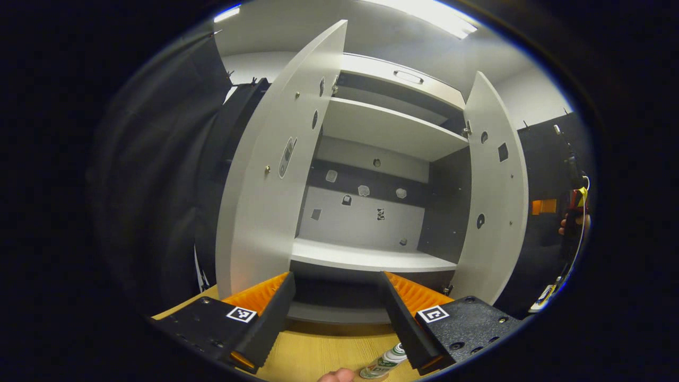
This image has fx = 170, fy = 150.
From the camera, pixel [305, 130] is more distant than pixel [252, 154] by five inches.
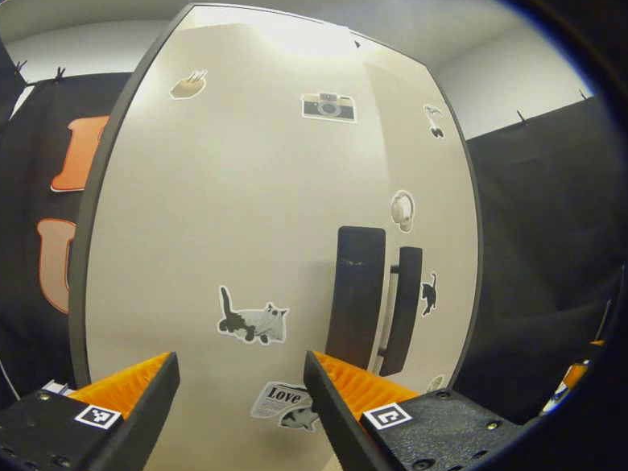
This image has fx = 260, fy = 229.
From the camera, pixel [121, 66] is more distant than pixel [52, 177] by five inches.
